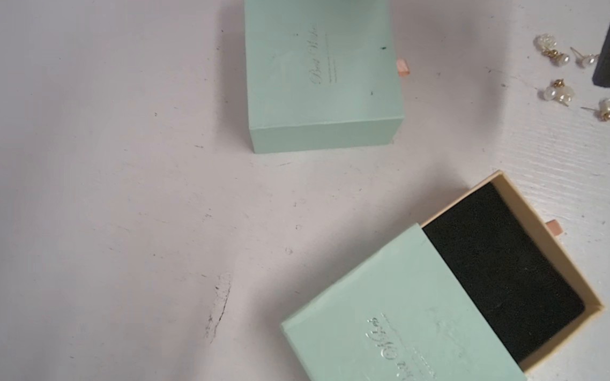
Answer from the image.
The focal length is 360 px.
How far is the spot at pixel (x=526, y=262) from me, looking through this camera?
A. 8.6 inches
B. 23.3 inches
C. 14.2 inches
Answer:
A
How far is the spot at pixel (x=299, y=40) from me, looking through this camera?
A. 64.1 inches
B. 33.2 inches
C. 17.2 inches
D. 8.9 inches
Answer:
D
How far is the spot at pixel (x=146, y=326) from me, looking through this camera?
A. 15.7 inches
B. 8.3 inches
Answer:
B
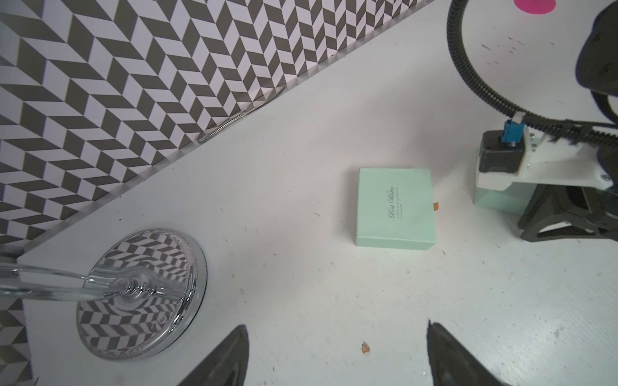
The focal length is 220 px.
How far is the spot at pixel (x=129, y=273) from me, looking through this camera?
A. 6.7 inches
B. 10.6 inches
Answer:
B
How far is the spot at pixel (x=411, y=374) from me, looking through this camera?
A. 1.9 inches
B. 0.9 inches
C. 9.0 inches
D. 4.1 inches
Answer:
C
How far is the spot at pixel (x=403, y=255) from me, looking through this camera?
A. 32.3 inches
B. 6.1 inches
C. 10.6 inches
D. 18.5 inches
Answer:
C
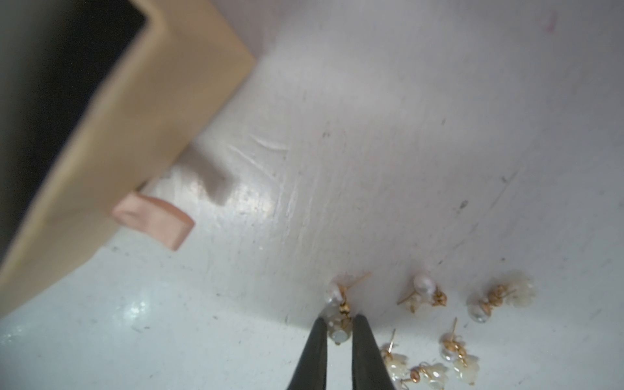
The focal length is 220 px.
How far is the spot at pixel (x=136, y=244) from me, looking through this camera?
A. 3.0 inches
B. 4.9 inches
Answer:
A
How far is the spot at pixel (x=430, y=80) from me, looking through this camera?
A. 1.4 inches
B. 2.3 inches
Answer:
B
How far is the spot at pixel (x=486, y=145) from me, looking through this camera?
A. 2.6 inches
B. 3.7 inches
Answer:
A
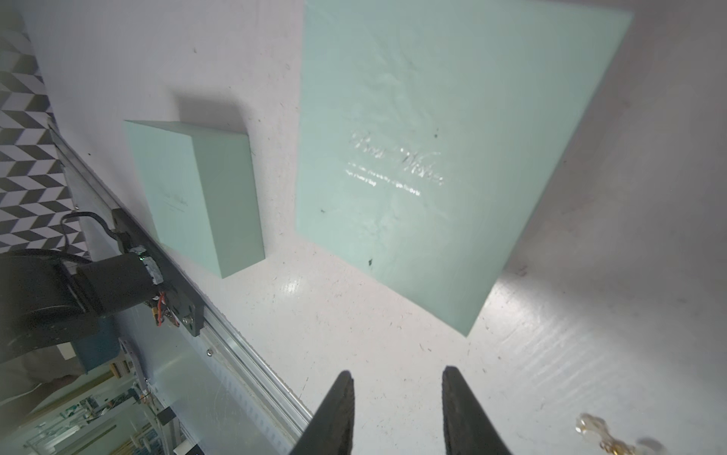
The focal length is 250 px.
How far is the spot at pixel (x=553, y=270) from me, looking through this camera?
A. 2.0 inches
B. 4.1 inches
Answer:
B
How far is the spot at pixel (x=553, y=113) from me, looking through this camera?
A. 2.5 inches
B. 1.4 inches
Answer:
A
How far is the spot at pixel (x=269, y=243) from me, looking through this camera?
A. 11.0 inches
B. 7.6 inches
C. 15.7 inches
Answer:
B
